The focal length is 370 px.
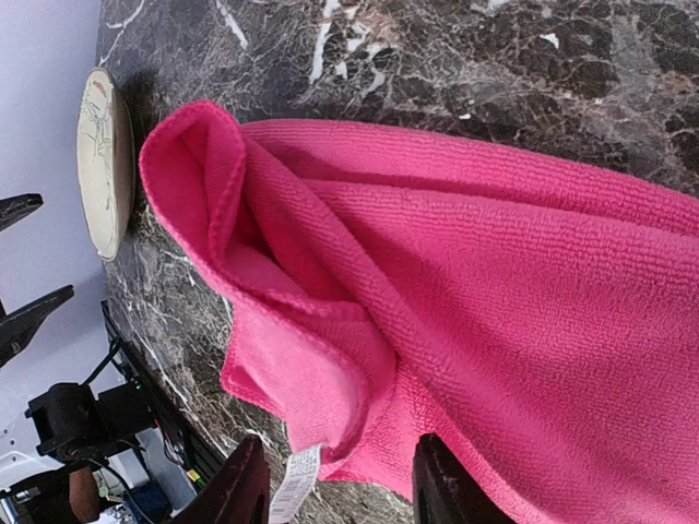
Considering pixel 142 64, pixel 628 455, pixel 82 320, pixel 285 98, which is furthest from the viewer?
pixel 82 320

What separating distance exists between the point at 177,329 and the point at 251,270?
216mm

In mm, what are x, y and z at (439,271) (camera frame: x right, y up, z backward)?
(28, -2, -102)

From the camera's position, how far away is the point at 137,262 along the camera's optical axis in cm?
33.2

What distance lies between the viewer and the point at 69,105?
1.300 ft

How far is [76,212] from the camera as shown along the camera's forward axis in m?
0.457

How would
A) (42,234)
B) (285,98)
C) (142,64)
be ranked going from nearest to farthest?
(285,98)
(142,64)
(42,234)

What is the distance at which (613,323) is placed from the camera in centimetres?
7.2

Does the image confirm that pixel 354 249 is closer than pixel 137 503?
Yes

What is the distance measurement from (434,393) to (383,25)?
4.68 inches

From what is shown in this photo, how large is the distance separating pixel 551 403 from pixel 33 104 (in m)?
0.602

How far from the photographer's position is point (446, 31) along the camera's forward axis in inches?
3.84

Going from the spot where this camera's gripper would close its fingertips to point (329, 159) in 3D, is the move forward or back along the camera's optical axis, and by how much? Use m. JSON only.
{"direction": "forward", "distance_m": 0.030}

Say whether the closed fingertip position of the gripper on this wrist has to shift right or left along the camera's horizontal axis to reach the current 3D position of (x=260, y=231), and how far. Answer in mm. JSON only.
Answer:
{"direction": "left", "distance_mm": 28}

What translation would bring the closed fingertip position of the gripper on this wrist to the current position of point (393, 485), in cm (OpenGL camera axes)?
(2.1, -3.5, -3.5)

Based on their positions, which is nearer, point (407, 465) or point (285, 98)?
point (407, 465)

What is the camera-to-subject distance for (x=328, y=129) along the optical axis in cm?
12.2

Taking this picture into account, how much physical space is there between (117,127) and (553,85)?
0.944 feet

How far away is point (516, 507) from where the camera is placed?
0.084 metres

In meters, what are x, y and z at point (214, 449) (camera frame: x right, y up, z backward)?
(-0.116, -0.174, -0.306)

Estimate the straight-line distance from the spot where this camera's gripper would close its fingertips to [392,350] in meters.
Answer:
0.033

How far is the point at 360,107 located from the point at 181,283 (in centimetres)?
19.7

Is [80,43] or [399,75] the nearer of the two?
[399,75]

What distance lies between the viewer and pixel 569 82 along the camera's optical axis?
7.8cm

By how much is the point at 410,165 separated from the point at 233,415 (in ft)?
0.746

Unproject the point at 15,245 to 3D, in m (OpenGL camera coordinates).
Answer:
(-0.465, 0.025, -0.398)

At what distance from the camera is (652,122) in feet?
0.217
